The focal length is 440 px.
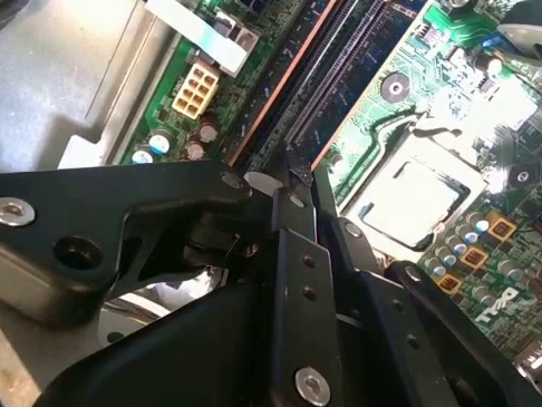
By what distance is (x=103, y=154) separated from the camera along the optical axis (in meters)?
0.191

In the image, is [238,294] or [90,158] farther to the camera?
[90,158]

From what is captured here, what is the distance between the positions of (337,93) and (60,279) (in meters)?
0.119

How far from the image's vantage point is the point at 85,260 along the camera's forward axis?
0.242ft

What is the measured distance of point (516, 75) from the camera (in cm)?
17.1

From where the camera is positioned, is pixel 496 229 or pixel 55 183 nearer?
pixel 55 183

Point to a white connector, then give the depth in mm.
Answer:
[195, 90], 159 mm

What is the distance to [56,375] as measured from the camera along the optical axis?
61mm

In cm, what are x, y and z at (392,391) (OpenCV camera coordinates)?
(2.0, 3.1, 7.3)

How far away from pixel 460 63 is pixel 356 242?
0.094 metres

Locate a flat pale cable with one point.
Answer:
(187, 26)

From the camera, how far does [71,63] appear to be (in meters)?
0.180

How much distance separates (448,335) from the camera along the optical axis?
0.099 metres

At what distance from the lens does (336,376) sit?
68 mm

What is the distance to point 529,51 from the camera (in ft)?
0.470

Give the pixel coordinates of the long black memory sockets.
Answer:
(355, 37)

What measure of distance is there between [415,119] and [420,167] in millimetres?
21

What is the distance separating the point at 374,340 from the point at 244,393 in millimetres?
31

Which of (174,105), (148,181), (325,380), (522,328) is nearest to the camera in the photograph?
(325,380)

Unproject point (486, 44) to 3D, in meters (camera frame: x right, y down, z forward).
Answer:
(0.077, -0.057, 0.154)
